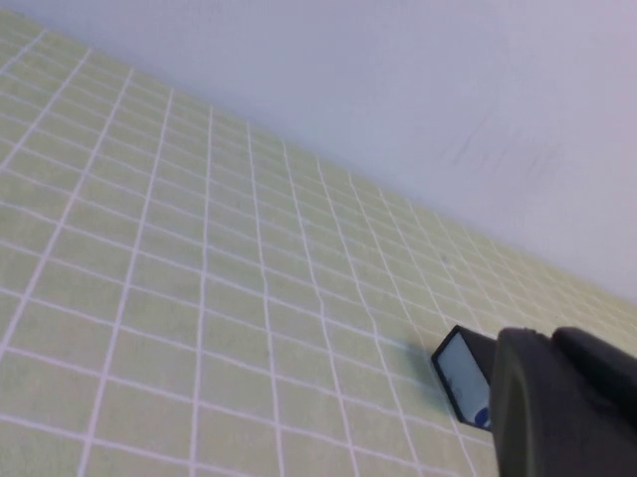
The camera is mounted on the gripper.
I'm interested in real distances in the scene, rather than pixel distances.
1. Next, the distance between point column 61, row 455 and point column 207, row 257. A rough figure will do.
Close to 0.21 m.
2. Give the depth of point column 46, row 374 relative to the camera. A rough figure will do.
It's 0.29 m away.
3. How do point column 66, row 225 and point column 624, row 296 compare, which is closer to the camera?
Point column 66, row 225 is closer.
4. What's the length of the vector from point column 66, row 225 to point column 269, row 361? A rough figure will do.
They're about 0.16 m apart.
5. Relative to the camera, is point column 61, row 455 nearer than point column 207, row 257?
yes
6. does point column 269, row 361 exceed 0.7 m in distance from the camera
no
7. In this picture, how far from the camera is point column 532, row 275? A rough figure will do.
Somewhere near 0.83 m.
